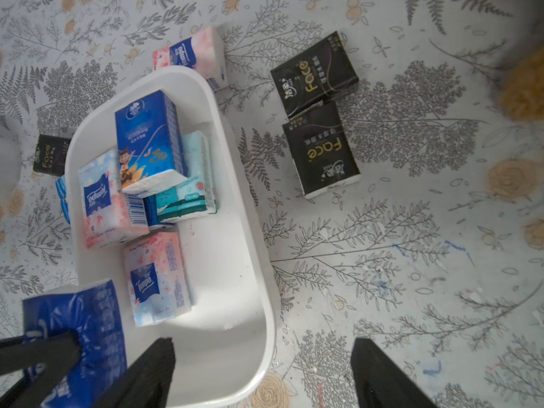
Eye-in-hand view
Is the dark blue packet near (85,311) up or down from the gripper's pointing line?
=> down
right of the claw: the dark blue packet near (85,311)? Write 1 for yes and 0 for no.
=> 0
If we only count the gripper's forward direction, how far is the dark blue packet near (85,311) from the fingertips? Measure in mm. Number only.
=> 41
